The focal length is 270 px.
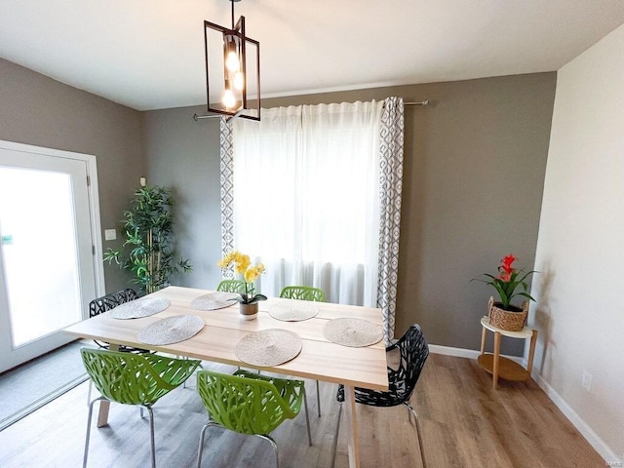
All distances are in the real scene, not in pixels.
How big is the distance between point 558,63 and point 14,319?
5052 mm

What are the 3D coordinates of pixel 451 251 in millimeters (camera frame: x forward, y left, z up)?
(2611, -1353, -165)

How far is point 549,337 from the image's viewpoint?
2191 millimetres

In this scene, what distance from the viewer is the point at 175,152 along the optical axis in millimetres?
3340

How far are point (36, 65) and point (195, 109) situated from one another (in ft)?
4.36

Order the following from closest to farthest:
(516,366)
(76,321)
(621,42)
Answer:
(621,42), (516,366), (76,321)

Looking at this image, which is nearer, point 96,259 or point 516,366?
point 516,366

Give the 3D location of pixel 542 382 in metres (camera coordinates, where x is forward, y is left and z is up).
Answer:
(2.24, -1.91, -1.23)

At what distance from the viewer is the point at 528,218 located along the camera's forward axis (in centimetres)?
242

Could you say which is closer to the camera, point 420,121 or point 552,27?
point 552,27

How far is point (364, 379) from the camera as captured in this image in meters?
1.17

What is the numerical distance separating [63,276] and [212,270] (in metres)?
1.43

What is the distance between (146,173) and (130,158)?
0.78 ft

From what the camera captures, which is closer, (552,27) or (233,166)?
(552,27)

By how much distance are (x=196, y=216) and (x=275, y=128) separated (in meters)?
1.46

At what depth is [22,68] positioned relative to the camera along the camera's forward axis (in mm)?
2309

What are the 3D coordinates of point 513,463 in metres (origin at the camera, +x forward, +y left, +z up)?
(1.58, -1.18, -1.34)

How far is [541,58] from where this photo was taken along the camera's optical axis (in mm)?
2061

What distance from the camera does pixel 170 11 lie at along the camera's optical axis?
64.2 inches

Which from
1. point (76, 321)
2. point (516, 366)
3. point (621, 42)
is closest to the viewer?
point (621, 42)

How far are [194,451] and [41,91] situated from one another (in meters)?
3.25

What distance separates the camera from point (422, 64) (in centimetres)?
221

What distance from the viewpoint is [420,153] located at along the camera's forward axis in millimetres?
2592
